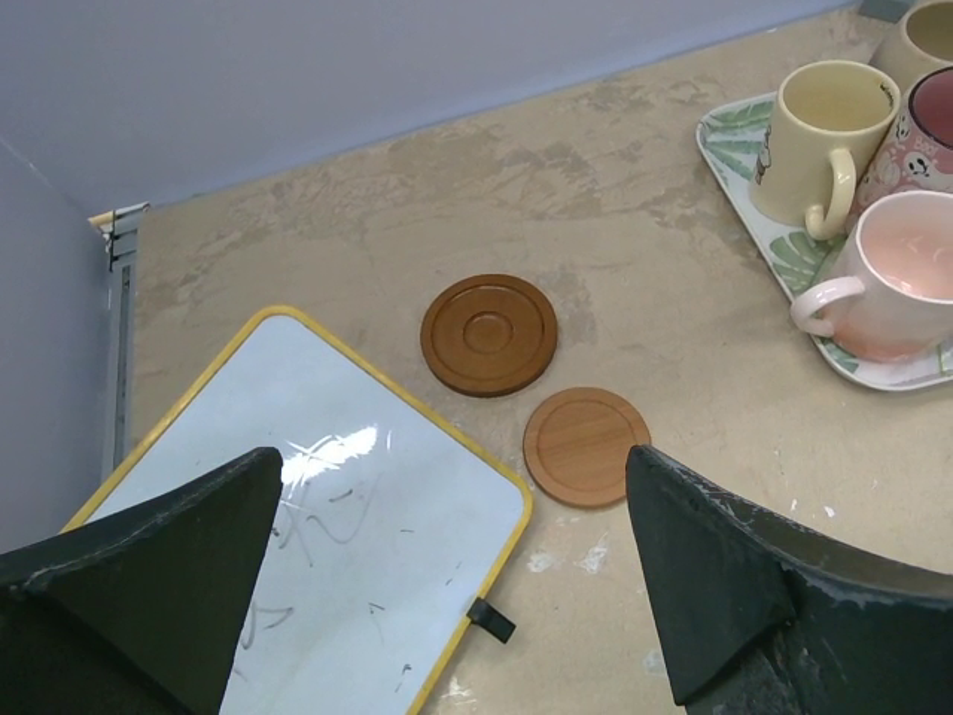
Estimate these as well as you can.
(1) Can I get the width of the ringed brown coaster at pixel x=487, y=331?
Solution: 4.3 inches
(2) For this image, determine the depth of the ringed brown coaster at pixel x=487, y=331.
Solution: 18.4 inches
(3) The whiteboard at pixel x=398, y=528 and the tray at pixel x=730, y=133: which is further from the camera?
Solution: The tray
